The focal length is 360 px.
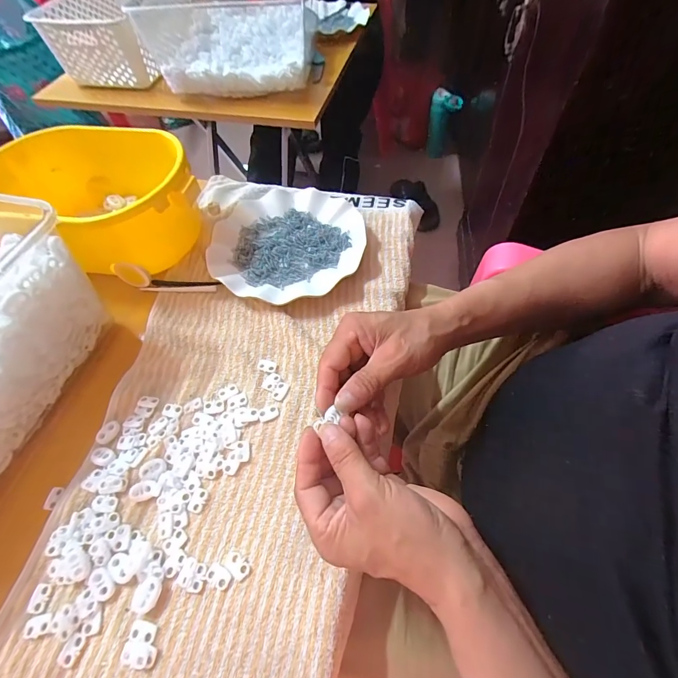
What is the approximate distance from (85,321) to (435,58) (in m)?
1.417

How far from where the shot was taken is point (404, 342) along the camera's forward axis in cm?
28.4

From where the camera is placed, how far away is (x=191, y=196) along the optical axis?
388mm

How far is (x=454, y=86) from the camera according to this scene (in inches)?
50.53

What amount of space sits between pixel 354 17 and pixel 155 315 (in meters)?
0.930

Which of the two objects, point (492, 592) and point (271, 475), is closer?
point (492, 592)

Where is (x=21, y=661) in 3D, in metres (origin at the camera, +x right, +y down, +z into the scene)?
(-0.222, 0.226, 0.252)

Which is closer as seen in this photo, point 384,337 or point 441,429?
point 384,337

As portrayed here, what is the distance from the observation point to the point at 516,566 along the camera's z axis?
0.265 m

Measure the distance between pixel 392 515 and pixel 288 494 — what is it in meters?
0.118

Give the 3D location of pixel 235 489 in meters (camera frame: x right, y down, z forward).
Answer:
(-0.088, 0.127, 0.305)

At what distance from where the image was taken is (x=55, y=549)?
28.5 cm

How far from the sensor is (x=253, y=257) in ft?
1.412

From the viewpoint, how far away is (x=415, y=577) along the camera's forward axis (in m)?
0.207

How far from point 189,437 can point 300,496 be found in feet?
0.433

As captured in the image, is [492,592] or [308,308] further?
[308,308]

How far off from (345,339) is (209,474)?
0.165 metres

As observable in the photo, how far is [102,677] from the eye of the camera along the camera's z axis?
0.246 meters

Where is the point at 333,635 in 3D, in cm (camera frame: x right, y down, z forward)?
(-0.4, 20.7, 25.1)

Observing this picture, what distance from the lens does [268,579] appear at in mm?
270

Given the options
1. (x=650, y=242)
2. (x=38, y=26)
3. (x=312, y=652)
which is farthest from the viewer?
(x=38, y=26)

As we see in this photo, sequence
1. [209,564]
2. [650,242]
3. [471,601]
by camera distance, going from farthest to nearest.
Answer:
1. [650,242]
2. [209,564]
3. [471,601]

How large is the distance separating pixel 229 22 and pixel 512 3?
68.2 centimetres
